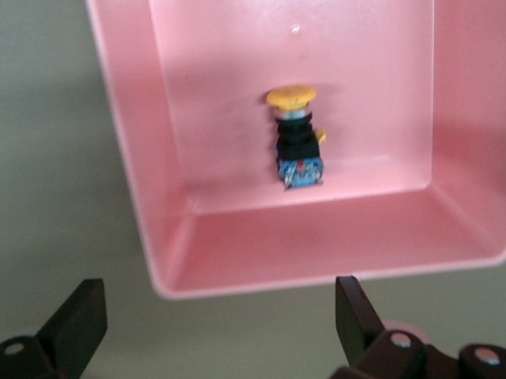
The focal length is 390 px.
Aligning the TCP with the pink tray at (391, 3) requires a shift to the right.
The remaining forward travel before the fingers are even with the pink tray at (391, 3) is 15.5 cm.
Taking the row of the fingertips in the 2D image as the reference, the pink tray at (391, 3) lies above it.
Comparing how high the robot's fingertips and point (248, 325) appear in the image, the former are higher.
